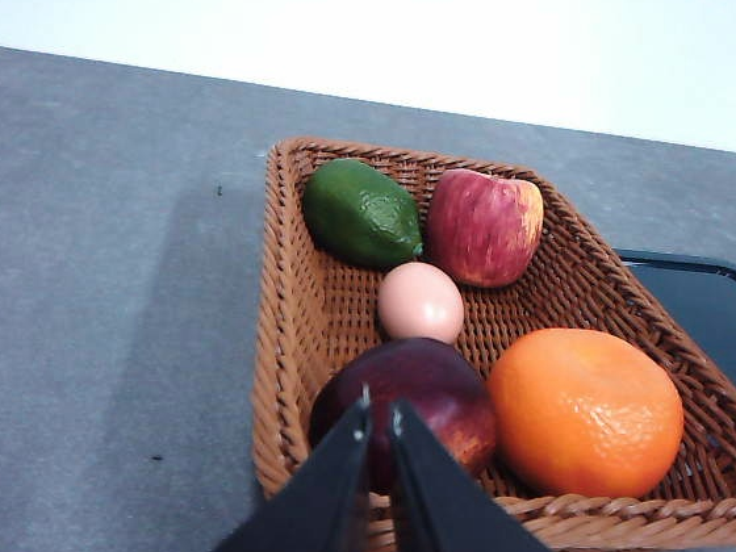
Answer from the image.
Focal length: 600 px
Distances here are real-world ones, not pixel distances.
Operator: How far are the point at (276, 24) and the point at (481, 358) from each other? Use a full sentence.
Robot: The point at (481, 358) lies at a distance from the point at (276, 24) of about 48.5 centimetres.
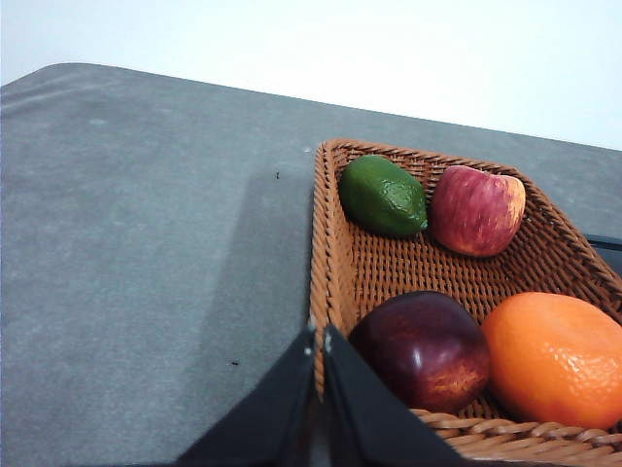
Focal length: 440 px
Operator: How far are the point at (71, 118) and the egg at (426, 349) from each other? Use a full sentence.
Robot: The egg at (426, 349) lies at a distance from the point at (71, 118) of about 47.6 centimetres.
